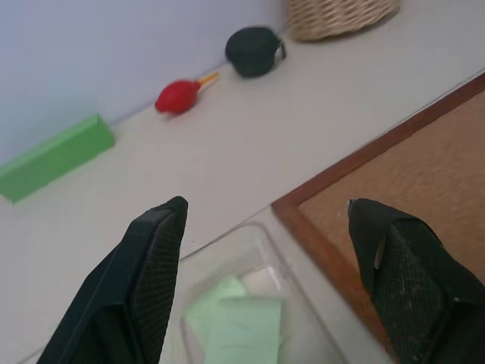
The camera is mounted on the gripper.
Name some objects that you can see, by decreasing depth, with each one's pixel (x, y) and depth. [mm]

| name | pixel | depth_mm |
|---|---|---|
| wicker basket | [308, 20] | 512 |
| green box | [76, 145] | 475 |
| red rubber bulb | [179, 96] | 472 |
| brown cork board | [430, 167] | 251 |
| light green sponge | [200, 315] | 229 |
| light green sponge | [245, 330] | 211 |

